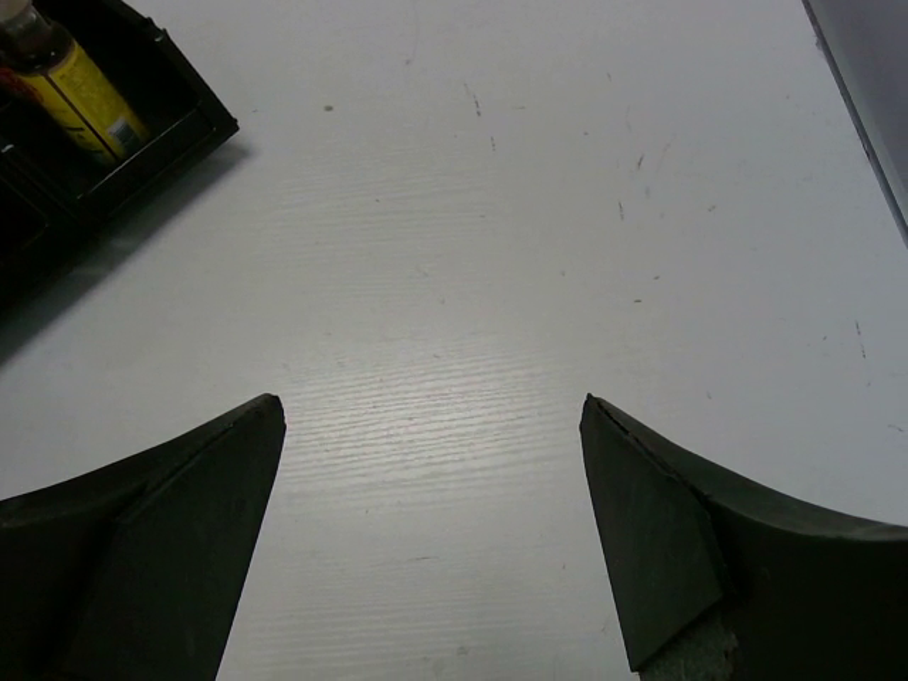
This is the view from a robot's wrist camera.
fingertips to the tray at (163, 142) - 31.7 centimeters.
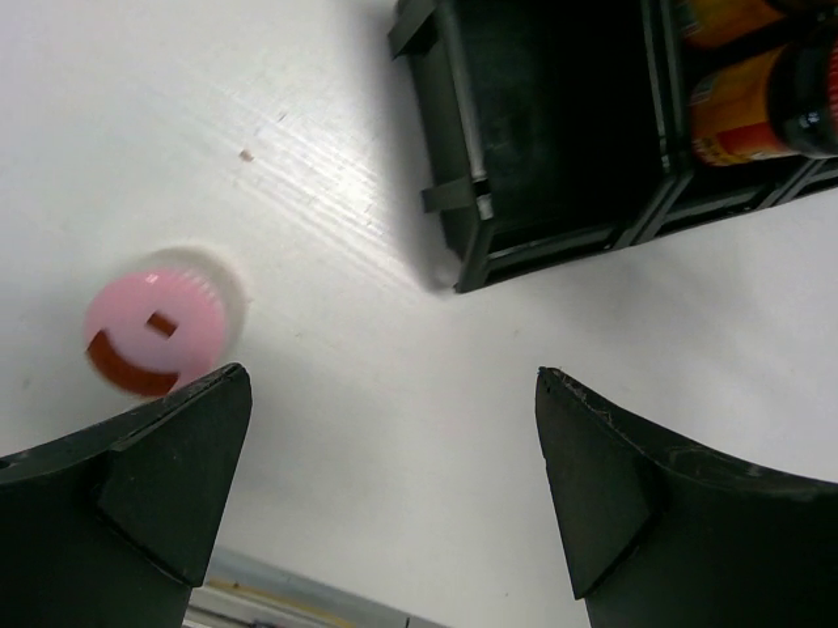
fingertips to the pink-capped bottle at (160, 330) - 9.4 centimeters.
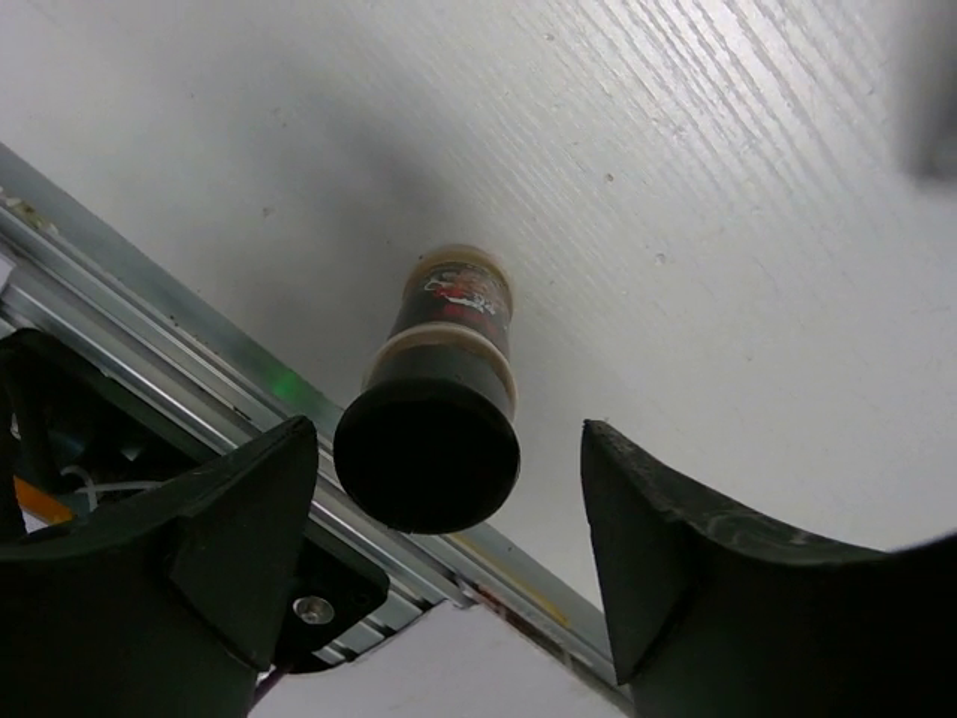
fingertips to the bottle - 2.8 centimeters.
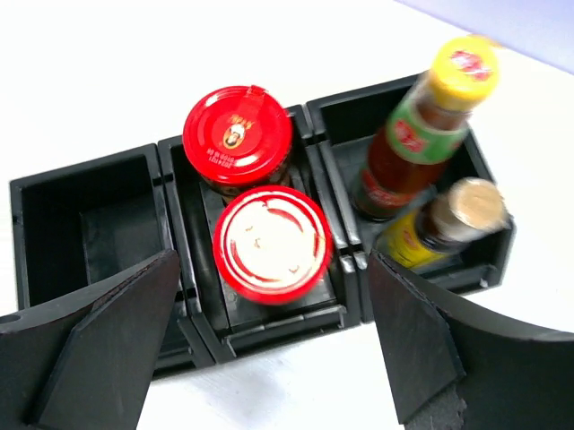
fingertips to the black tray at (90, 228) - 26.6 centimeters.
